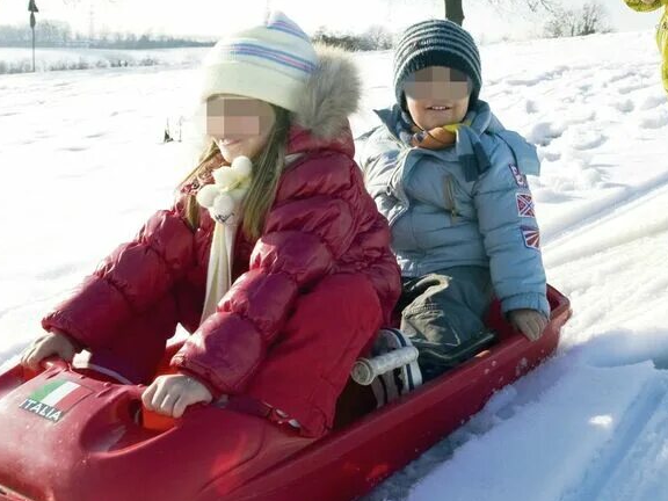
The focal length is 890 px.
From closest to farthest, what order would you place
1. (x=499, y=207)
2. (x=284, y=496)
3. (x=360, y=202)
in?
(x=284, y=496)
(x=360, y=202)
(x=499, y=207)

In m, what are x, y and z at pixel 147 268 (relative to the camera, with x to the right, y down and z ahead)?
(-0.45, 0.04, 2.19)

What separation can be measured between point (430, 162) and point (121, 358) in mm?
1024

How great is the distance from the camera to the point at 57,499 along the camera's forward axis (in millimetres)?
1523

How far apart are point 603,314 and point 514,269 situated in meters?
0.53

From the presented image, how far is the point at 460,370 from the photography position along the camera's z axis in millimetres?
2069

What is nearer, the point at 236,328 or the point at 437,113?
the point at 236,328

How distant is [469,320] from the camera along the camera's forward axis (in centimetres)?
237

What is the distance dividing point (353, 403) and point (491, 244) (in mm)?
634

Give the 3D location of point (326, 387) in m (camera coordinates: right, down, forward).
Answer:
(-0.01, 0.26, 1.75)

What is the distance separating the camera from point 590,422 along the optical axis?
6.75ft

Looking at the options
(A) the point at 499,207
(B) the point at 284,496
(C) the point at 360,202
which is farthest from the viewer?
(A) the point at 499,207

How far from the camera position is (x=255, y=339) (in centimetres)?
174

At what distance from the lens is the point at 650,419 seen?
6.79 ft

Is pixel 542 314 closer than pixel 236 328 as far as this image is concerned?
No

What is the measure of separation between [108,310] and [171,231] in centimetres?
25

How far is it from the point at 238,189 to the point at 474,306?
821mm

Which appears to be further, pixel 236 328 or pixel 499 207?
pixel 499 207

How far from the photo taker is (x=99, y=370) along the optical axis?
6.69 feet

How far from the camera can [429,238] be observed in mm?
2590

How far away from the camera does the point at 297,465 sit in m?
1.67

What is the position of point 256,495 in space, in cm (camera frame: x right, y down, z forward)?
(-14, 43, 162)

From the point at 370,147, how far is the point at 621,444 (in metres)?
1.25
